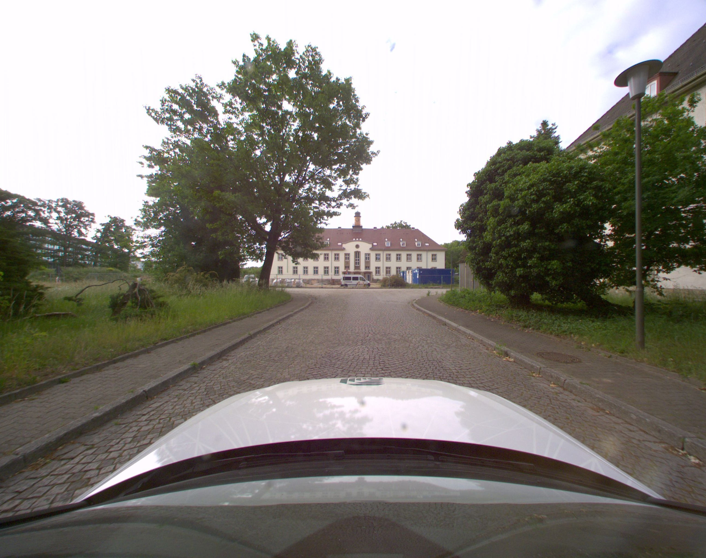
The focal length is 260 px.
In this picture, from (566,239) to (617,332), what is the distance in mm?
3251

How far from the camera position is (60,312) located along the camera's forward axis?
29.7 feet

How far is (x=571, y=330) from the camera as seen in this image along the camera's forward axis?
6498mm

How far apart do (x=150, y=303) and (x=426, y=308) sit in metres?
11.1

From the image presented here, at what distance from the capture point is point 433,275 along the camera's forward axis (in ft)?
146

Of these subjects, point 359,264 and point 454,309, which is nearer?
point 454,309

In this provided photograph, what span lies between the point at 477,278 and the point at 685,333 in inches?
253

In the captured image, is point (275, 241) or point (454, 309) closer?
point (454, 309)

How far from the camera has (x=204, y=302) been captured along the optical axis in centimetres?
983

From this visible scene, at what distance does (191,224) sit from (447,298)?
23674 mm

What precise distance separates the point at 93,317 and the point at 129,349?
14.3 ft

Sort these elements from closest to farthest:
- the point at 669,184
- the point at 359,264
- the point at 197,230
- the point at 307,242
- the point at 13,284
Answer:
1. the point at 669,184
2. the point at 13,284
3. the point at 307,242
4. the point at 197,230
5. the point at 359,264

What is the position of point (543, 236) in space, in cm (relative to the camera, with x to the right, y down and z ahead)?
(563, -122, 802)

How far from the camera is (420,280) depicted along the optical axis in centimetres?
4441

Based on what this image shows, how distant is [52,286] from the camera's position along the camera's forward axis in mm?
9477

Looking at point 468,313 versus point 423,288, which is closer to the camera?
point 468,313

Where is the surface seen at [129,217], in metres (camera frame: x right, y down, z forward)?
(-26.80, -6.88, 30.98)

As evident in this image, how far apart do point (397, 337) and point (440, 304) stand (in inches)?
348

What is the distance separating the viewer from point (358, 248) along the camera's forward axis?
75334 millimetres

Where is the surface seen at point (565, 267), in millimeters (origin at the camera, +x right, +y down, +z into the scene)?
(6094, -298, 7747)

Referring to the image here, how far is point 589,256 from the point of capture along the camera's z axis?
311 inches

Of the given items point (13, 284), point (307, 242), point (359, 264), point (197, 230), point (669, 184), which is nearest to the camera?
point (669, 184)

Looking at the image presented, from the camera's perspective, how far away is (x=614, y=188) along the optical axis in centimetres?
683
